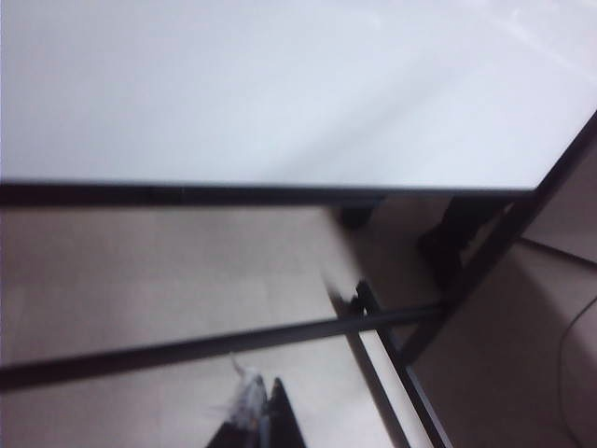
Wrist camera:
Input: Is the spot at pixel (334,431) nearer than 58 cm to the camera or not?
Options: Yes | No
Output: No
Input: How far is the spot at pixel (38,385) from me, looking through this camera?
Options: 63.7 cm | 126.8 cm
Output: 63.7 cm
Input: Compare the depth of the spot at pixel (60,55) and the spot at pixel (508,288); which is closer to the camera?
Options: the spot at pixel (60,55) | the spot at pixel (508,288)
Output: the spot at pixel (60,55)
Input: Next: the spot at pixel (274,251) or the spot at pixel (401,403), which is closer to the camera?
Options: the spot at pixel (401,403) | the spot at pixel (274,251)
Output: the spot at pixel (401,403)
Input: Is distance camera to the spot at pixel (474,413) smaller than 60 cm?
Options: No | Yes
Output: No
